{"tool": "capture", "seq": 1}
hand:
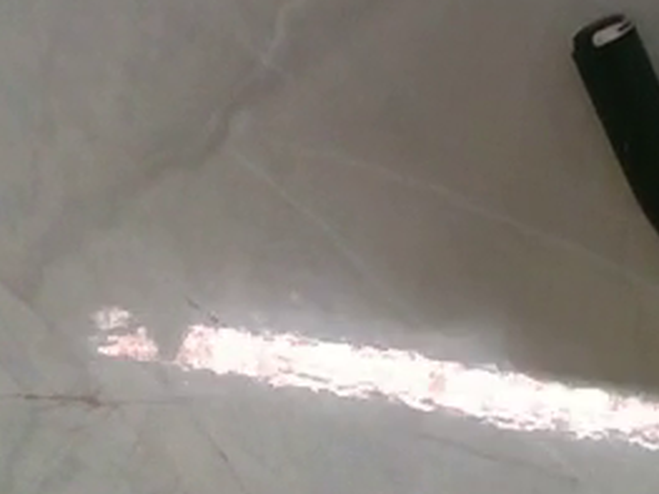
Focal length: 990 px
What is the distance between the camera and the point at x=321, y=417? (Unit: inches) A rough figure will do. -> 5 inches.
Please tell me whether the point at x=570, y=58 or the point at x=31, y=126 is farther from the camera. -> The point at x=31, y=126.
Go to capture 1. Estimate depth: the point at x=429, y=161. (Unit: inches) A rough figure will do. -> 4 inches.
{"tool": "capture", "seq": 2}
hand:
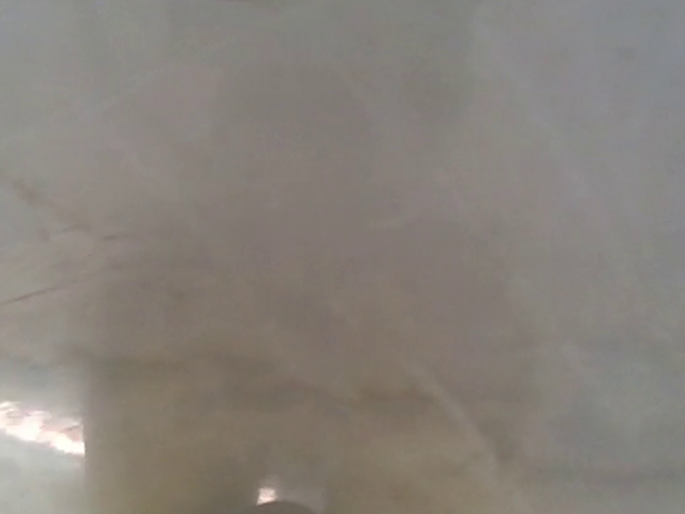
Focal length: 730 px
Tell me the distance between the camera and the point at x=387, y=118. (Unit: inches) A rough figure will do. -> 3 inches.
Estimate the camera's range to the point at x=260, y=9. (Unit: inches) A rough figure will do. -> 3 inches.
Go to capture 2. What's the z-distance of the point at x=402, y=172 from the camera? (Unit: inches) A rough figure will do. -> 3 inches.
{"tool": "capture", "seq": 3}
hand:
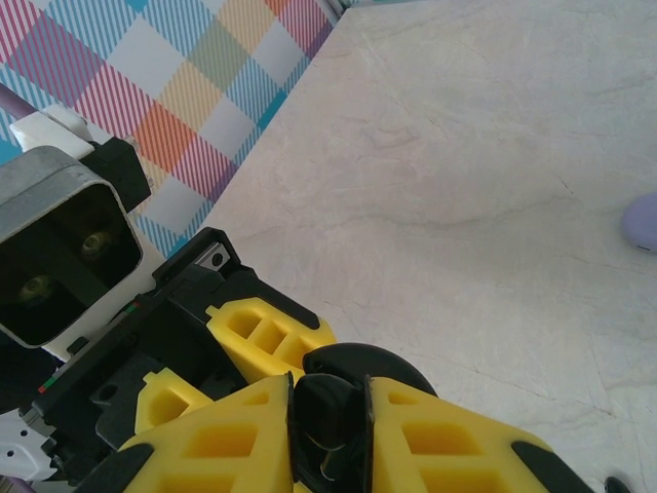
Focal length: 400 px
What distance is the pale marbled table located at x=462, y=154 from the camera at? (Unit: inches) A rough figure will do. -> 18 inches.
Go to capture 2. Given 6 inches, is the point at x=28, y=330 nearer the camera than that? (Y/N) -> Y.
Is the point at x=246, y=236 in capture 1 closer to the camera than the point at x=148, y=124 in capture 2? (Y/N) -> N.
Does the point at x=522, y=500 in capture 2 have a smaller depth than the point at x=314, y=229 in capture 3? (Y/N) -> Y.
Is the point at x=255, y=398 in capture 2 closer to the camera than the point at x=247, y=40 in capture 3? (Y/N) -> Y.
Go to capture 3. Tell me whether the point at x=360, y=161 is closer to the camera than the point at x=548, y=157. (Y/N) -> N.
